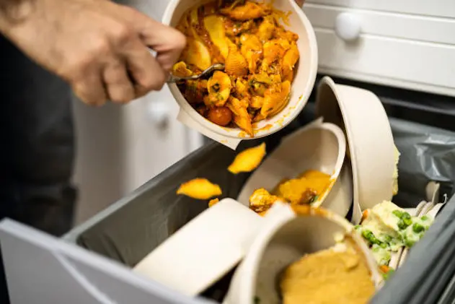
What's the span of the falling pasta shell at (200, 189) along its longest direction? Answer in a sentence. I'd put the falling pasta shell at (200, 189) at 0.046 meters.
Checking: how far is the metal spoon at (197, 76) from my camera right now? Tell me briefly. Around 0.818 meters.
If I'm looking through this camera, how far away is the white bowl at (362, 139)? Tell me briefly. Somewhere near 0.863 meters.
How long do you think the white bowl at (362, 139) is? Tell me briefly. 0.146 meters, roughly.
